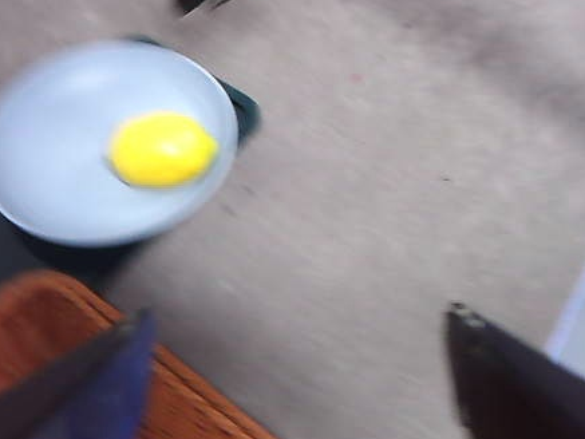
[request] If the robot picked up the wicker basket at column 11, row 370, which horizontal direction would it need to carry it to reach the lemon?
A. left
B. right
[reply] B
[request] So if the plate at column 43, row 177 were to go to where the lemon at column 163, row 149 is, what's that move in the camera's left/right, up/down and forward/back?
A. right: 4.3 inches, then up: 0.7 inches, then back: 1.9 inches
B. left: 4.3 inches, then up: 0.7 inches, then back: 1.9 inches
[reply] A
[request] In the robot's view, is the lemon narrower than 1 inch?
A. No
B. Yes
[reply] A
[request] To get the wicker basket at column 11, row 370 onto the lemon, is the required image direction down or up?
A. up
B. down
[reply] A
